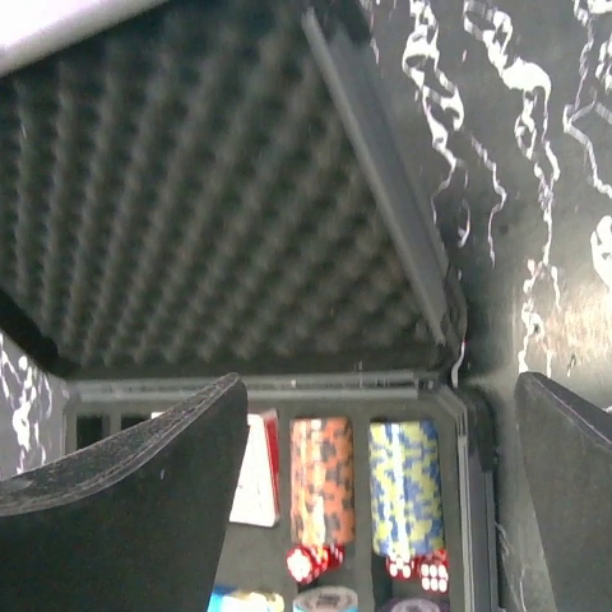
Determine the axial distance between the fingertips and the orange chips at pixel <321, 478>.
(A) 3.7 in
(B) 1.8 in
B
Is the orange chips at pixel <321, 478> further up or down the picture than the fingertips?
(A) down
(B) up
A
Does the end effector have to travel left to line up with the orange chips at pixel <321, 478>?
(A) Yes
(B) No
A
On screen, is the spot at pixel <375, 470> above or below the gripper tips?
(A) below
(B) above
A
